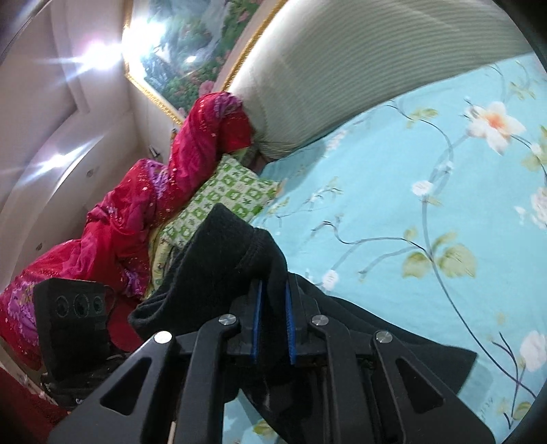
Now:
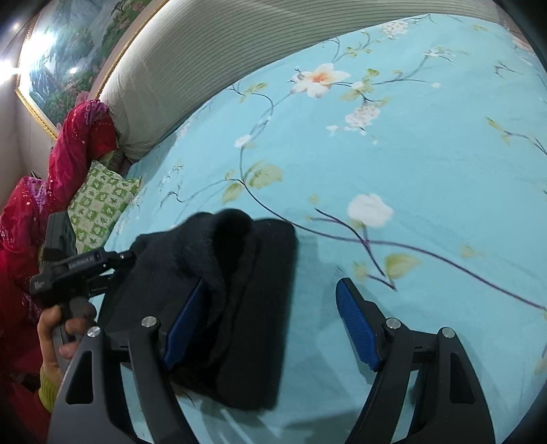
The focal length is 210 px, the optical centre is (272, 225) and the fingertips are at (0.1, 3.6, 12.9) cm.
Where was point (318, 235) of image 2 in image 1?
[493, 362]
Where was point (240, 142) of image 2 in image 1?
[420, 189]
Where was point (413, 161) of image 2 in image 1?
out of view
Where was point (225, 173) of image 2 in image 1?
[404, 229]
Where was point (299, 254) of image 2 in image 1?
[471, 373]
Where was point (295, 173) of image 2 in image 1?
[489, 273]
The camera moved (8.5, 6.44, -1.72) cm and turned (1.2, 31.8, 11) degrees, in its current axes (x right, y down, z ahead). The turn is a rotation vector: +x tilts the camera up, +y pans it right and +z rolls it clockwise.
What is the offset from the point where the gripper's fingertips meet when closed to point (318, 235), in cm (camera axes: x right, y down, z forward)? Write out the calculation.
Match in image 1: (493, 362)
Lens distortion: too large to triangulate
Estimated depth ≈ 14.8 cm
Right of the camera = (x − centre x) × depth / focal length = (318 − 272) × 14.8 / 210 = 3.2 cm
Down from the camera = (y − centre y) × depth / focal length = (235 − 225) × 14.8 / 210 = 0.7 cm
Offset = (right, down, depth) − fingertips = (3.2, 0.7, 14.8) − (0.1, 3.6, 12.9) = (3.1, -2.9, 1.9) cm
Between the fingers? no
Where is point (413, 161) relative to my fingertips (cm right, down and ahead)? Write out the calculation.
Match in image 1: out of view, so can't triangulate
Estimated depth ≈ 12.8 cm
Right of the camera ≈ 10.8 cm
Down from the camera ≈ -4.9 cm
Offset = (right, down, depth) − fingertips = (10.8, -4.9, 12.8) − (0.1, 3.6, 12.9) = (10.7, -8.5, -0.1) cm
Between the fingers? no
